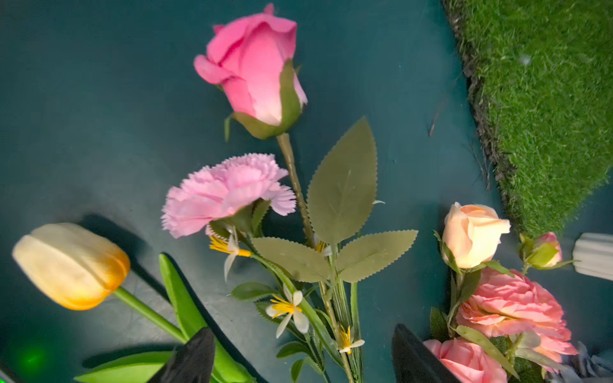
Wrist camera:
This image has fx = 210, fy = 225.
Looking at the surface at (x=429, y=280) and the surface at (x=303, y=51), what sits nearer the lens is the surface at (x=303, y=51).
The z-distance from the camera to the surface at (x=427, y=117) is 0.195 metres.
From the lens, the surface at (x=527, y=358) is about 0.188 metres away.
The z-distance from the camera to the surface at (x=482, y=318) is 0.179 metres.
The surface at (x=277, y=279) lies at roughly 0.148 metres from the camera.
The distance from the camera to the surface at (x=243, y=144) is 0.146 metres.
